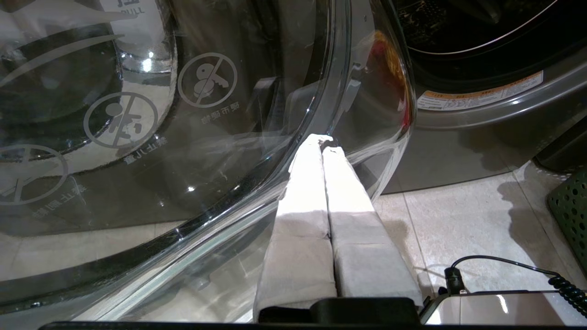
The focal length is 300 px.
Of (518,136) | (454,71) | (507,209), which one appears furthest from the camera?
(507,209)

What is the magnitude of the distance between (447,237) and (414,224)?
89 mm

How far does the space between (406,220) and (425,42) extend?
0.449 meters

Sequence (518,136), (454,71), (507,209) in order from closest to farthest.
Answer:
(454,71) < (518,136) < (507,209)

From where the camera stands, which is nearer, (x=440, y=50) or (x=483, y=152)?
(x=440, y=50)

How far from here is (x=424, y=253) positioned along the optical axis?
30.00 inches

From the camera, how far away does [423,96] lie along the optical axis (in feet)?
1.845

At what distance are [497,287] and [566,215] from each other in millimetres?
261

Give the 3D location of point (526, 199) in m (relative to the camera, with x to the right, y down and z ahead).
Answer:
(0.658, 0.089, 0.832)

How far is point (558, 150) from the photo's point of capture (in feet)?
2.620

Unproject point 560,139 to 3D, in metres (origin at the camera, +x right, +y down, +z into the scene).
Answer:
(0.707, -0.076, 0.779)

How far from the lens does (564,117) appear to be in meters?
0.651

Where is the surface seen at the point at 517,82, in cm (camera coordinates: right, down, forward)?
(43.1, -16.4, 56.8)

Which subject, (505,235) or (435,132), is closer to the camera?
(435,132)

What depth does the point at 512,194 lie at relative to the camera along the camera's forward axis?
844mm

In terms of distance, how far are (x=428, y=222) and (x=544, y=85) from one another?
0.403 meters

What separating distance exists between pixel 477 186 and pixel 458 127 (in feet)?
1.153

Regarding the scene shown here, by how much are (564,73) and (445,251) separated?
45.9cm

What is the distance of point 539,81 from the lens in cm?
56.8

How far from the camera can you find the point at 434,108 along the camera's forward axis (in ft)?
1.917

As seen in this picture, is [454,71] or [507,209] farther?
[507,209]

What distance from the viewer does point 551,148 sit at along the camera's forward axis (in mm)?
811

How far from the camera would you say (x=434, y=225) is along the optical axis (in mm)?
799
